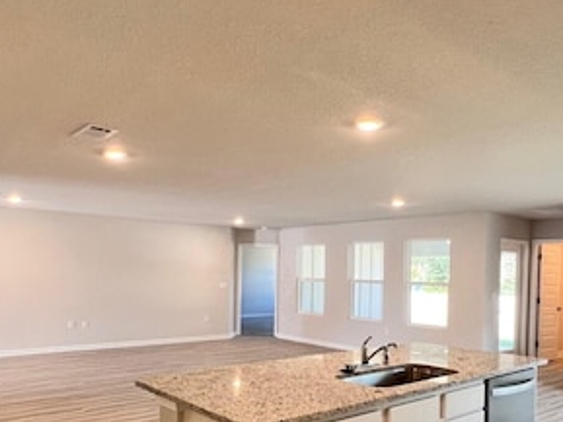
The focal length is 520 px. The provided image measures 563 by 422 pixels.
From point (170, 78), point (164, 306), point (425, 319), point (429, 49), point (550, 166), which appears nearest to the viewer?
point (429, 49)

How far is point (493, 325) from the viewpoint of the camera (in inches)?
288

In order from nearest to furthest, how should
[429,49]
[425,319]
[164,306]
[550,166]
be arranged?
[429,49] < [550,166] < [425,319] < [164,306]

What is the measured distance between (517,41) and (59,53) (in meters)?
1.89

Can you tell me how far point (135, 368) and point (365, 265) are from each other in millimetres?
4224

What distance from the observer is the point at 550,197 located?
5.88 meters

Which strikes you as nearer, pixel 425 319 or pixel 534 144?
pixel 534 144

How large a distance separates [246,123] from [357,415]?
75.8 inches

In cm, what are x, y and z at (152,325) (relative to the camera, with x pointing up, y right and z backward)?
(-223, -239, -979)

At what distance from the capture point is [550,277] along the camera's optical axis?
326 inches

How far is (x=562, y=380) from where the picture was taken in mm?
6637

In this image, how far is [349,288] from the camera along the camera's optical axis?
933 centimetres

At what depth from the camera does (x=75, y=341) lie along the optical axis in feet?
29.3

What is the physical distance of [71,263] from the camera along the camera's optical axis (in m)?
9.05

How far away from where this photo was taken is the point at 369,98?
2.82 meters

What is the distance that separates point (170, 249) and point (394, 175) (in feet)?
20.4

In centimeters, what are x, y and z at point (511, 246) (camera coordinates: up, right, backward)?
(-58, 357, -786)

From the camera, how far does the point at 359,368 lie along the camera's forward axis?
2872mm

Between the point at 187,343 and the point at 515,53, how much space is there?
8.75m

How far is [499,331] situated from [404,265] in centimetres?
181

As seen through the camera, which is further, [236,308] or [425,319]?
[236,308]

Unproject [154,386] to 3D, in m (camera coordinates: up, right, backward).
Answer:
(-0.84, -0.59, -2.41)

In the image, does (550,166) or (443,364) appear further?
(550,166)
